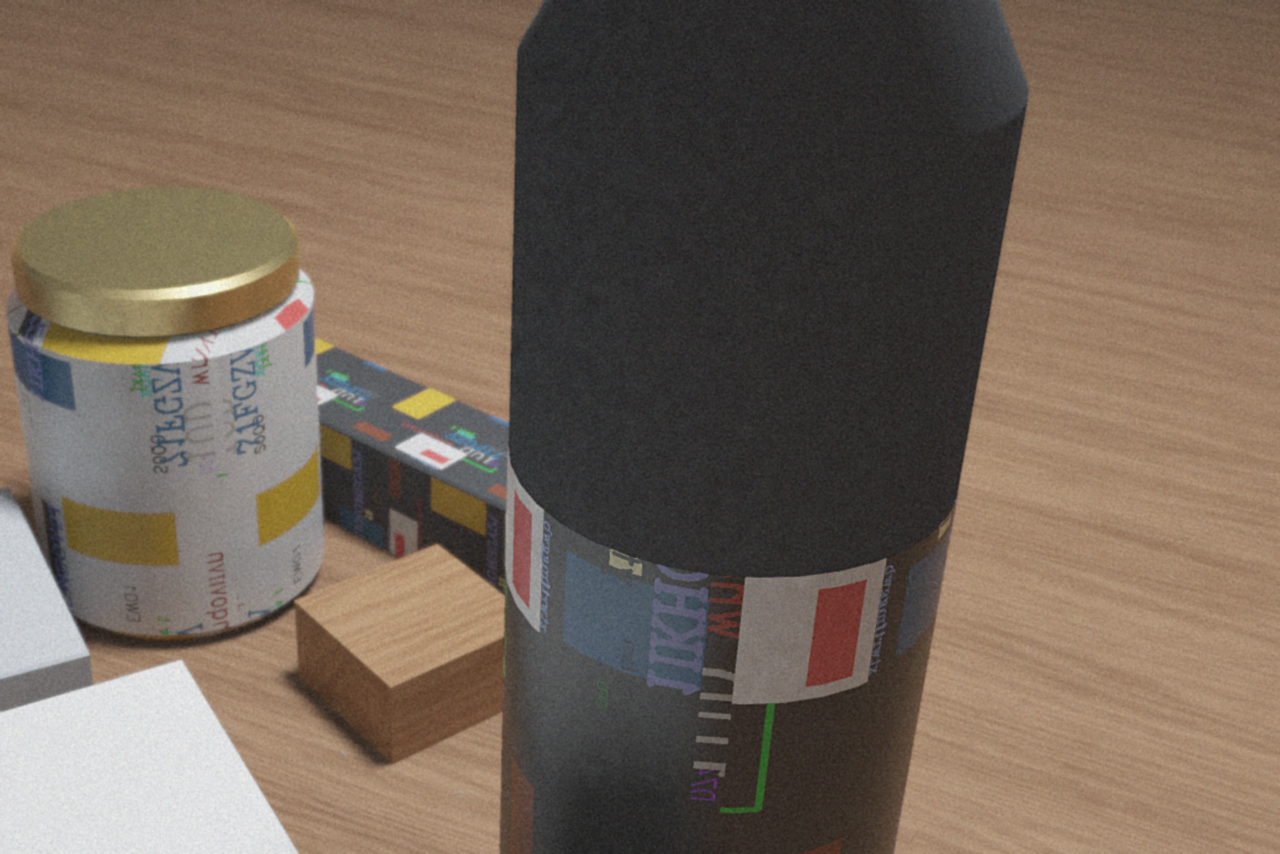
Query: how wide would u say the jar at pixel 169,408 is
Report lengths in cm.
Result: My estimate is 8.6 centimetres.
Query: What is the longest measurement of the jar at pixel 169,408? Report lengths in cm.
Result: Somewhere around 14.0 centimetres.
Query: What's the camera depth reading for the block at pixel 405,651? Report lengths in cm.
Result: Around 46.6 centimetres.
